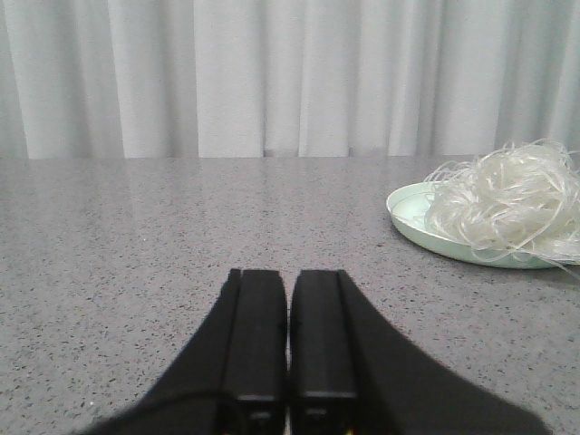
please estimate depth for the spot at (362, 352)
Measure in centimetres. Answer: 7.7cm.
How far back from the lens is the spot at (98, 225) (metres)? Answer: 0.445m.
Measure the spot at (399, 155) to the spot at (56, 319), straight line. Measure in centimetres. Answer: 55.7cm.
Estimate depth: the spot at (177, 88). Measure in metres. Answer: 0.698m.
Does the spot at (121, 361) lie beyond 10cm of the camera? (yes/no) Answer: Yes.
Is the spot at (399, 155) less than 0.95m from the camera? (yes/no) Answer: Yes.
